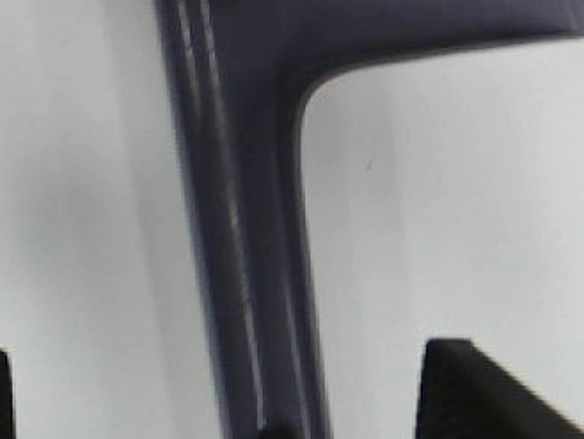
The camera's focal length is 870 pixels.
Prompt: Is the gap between the camera and the point at (96, 343) smaller than 270 millimeters? Reply YES or NO.
Response: YES

Prompt: What is the distance between the point at (96, 343) and the point at (47, 182), measured point to point, in mm?
Response: Roughly 39 millimeters

Prompt: The point at (297, 119) — depth, in mm?
Response: Roughly 197 millimeters

Prompt: What depth does the camera see the point at (109, 164) at, in mm?
Response: Roughly 193 millimeters

Prompt: How far back from the lens is the point at (394, 315), in mm?
Response: Roughly 210 millimeters

Prompt: What's the 3D distance the point at (126, 176) to the point at (226, 377), in mm?
Response: Roughly 53 millimeters

Prompt: Distance of the point at (47, 182) from the lens, in mm?
Response: Roughly 191 millimeters

Prompt: Quick check: how far is the point at (297, 119) from the point at (394, 315), in mm?
Response: Roughly 52 millimeters

